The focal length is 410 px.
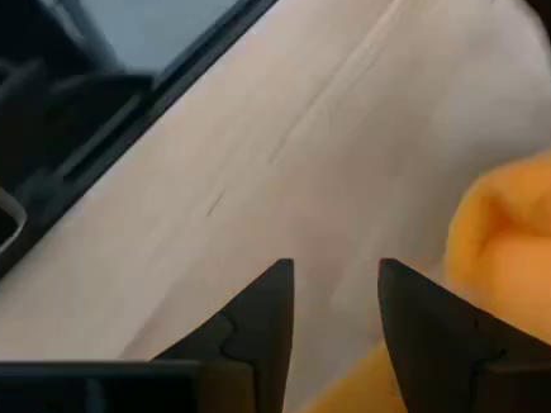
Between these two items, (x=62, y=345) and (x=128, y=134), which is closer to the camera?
(x=62, y=345)

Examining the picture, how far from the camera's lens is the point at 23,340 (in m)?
0.132

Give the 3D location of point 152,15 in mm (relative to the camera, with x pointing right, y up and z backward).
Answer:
(-64, 100, -221)

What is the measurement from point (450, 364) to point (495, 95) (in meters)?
0.131

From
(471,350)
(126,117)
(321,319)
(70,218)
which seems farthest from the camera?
(126,117)

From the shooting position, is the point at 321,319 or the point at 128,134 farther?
the point at 128,134

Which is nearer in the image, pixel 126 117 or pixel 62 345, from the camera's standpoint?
pixel 62 345

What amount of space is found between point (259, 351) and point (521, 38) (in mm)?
187

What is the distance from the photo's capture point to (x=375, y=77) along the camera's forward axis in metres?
0.175

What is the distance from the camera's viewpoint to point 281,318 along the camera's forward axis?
0.079 m

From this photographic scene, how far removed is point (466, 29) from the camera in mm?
184

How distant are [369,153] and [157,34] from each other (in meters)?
0.130

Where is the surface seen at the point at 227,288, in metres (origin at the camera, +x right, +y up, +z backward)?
(-0.015, -0.026, -0.131)

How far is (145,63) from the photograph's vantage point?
0.200m

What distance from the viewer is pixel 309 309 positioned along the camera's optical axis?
0.404 feet

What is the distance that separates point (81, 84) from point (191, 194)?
0.216ft

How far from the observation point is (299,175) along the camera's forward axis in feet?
0.497

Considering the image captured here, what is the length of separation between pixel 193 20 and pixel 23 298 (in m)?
0.152

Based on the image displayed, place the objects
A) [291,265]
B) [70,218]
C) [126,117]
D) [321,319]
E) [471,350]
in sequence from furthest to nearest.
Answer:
[126,117]
[70,218]
[321,319]
[291,265]
[471,350]

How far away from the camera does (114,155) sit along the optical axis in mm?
170

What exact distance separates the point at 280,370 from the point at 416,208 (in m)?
0.079

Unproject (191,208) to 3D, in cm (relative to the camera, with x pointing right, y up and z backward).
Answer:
(-3.0, -0.1, -15.1)

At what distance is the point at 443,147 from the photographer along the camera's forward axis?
0.149 meters
